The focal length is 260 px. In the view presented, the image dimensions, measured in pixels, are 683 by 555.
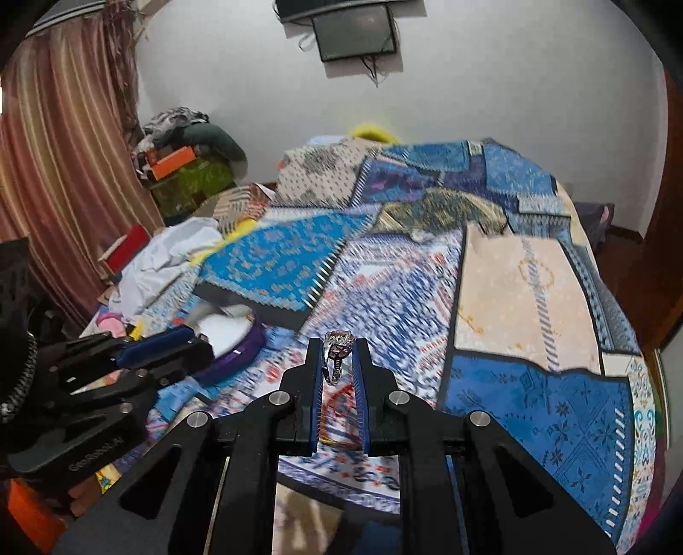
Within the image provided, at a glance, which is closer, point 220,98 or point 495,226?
point 495,226

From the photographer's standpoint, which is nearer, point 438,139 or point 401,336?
point 401,336

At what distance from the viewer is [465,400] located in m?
0.154

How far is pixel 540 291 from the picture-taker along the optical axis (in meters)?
0.234

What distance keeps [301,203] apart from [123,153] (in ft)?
5.514

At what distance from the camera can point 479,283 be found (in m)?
0.247

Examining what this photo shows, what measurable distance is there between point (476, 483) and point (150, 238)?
142.7 cm

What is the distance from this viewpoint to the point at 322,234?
0.429 metres

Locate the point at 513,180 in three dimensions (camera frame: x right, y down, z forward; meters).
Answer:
(0.458, -0.257, 0.516)

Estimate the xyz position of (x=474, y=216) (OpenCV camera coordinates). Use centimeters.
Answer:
(25.5, -11.9, 41.8)

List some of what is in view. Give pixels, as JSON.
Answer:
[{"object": "silver stone ring", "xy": [337, 348]}]

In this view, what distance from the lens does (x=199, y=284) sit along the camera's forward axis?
38.0 centimetres

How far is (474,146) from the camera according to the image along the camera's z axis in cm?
64.3

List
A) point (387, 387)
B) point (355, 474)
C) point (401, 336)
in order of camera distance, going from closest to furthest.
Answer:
1. point (387, 387)
2. point (355, 474)
3. point (401, 336)

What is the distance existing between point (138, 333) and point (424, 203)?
745mm

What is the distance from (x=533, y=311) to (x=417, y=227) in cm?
24.7

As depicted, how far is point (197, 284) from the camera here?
1.266ft

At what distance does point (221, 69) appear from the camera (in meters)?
1.186
